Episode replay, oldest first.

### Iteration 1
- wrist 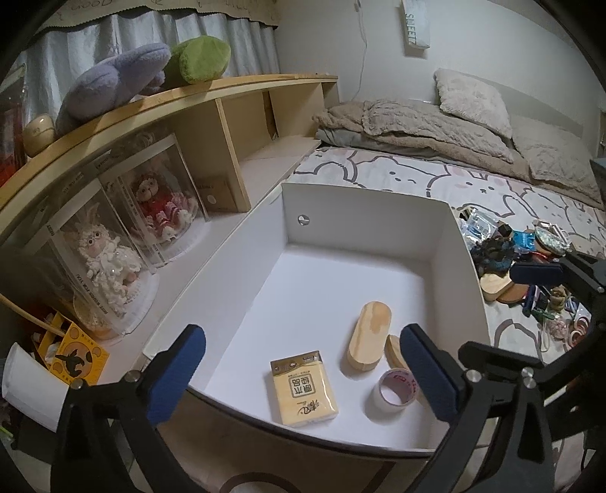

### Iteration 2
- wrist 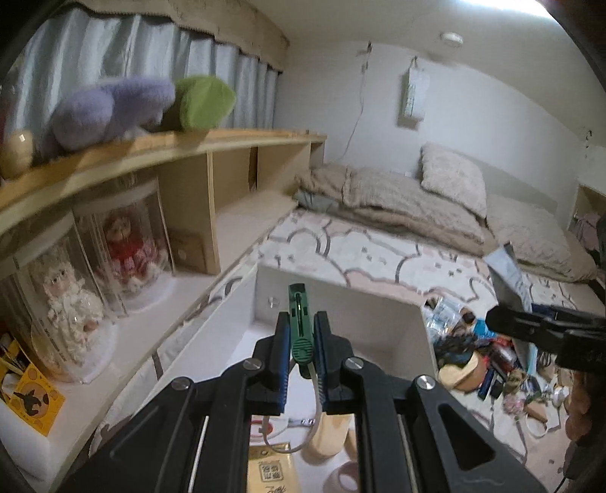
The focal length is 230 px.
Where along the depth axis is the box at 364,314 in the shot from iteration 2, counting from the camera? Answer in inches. 13.6 inches
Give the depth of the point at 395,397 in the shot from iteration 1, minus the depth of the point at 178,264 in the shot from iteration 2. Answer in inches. -10.0 inches
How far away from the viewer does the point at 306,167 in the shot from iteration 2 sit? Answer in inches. 38.0 inches
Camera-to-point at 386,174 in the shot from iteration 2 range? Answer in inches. 37.6 inches
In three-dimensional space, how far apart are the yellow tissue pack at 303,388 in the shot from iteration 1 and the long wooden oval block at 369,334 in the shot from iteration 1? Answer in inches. 3.8 inches
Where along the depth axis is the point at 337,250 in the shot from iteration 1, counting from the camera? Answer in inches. 15.5 inches
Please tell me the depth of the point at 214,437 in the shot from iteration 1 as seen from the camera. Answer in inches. 7.6 inches
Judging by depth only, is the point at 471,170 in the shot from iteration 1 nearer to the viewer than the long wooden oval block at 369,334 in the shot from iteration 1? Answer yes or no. No
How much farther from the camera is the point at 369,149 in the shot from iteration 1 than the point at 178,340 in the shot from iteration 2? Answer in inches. 18.8 inches
